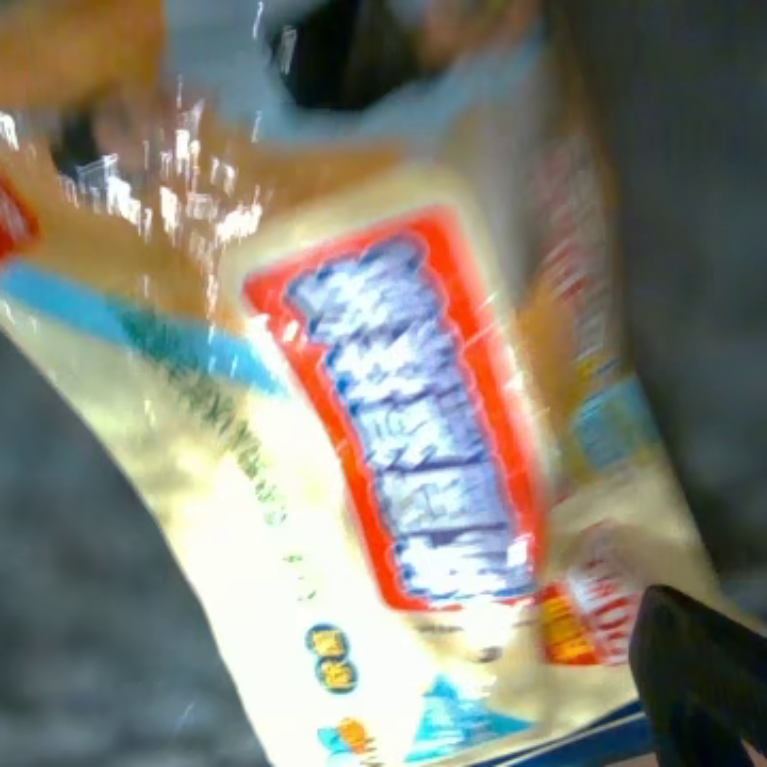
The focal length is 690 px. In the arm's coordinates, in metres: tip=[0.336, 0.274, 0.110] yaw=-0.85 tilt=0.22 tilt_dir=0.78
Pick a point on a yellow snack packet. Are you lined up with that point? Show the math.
Yellow snack packet: pixel (246, 241)
Going straight down, the gripper lands at: (299, 442)
Offset right in the image ≈ -0.013 m
Offset up in the image ≈ 0.050 m
Image right, in the arm's axes = (cos(yaw), sin(yaw)) = (cos(-0.85), sin(-0.85)) = (0.660, -0.751)
Image up, in the arm's axes = (-sin(yaw), cos(yaw)) = (0.751, 0.660)
Move = offset right * image right + offset up * image up = -0.013 * (0.660, -0.751) + 0.050 * (0.751, 0.660) = (0.029, 0.043) m
New position = tip + move = (0.336, 0.274) + (0.029, 0.043) = (0.365, 0.317) m
Length of the move = sqrt(0.029^2 + 0.043^2) = 0.052 m
Lined up (within 0.02 m)? 0.052 >= 0.02, so no
